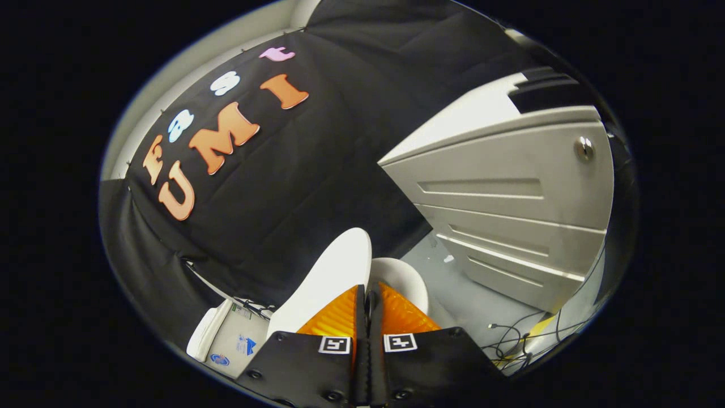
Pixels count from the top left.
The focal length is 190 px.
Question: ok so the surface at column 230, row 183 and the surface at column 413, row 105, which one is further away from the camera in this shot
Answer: the surface at column 413, row 105

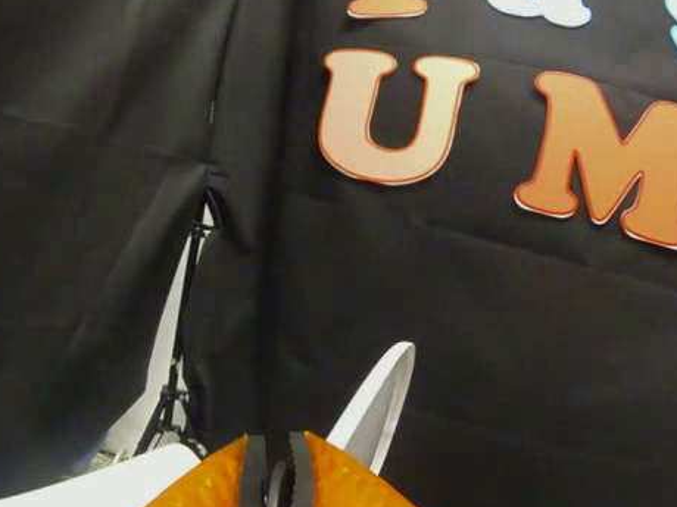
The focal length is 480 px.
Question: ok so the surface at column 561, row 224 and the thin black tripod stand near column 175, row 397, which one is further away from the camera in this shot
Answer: the thin black tripod stand near column 175, row 397

